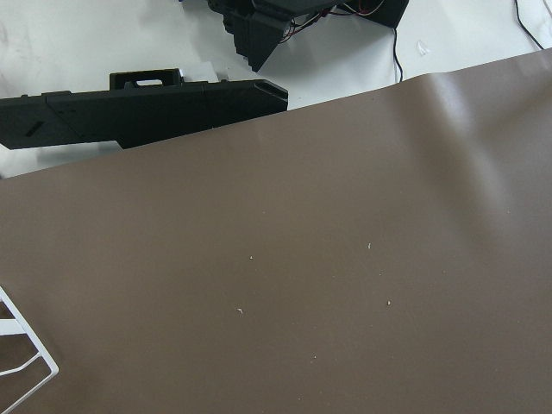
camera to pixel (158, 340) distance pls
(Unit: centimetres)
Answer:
That's 45.7 cm.
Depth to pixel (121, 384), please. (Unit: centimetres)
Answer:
Its depth is about 44.3 cm.
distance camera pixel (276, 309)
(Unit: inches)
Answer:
Depth: 18.6 in.
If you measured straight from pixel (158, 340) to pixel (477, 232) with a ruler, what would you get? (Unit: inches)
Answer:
approx 16.2 in
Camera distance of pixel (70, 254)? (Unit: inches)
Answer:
About 18.7 in from the camera.
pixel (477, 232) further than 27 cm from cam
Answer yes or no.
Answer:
yes
